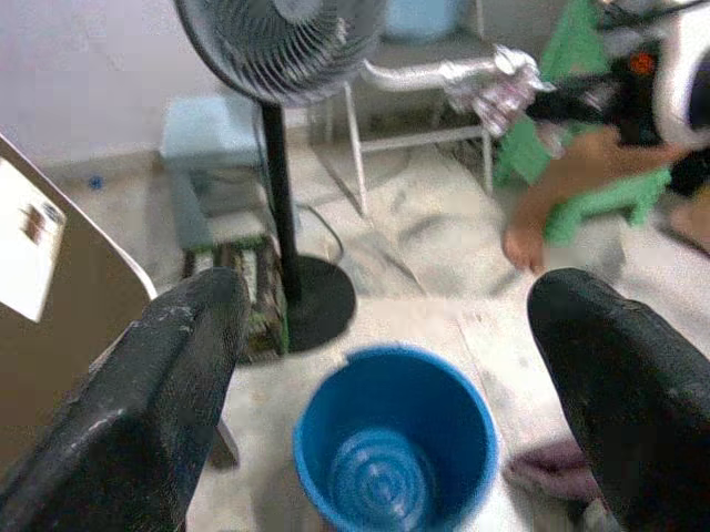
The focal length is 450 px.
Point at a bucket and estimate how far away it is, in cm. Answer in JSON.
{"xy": [395, 451], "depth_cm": 81.3}
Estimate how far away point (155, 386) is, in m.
0.060
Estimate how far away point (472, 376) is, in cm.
92.7
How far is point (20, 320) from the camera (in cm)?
22.0
